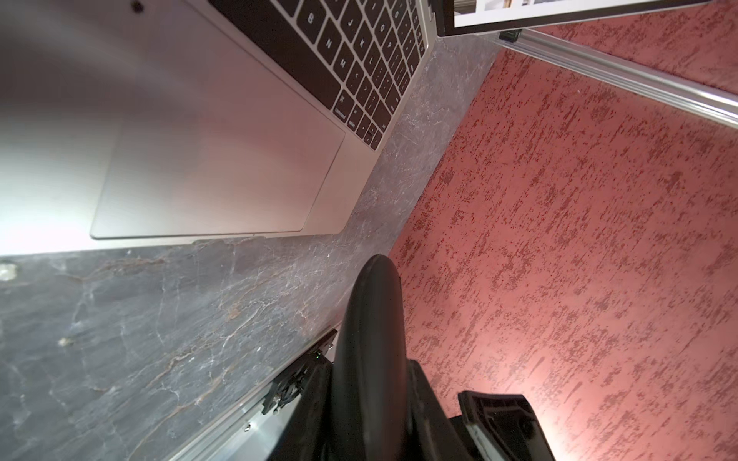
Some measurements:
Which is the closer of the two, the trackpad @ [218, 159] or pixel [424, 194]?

The trackpad @ [218, 159]

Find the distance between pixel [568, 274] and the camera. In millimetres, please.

611 millimetres

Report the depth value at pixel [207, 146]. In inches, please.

4.6 inches

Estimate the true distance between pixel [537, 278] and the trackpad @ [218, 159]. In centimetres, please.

72.0 centimetres

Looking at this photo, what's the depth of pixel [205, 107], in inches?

4.2 inches

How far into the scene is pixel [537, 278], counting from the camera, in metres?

0.632 metres

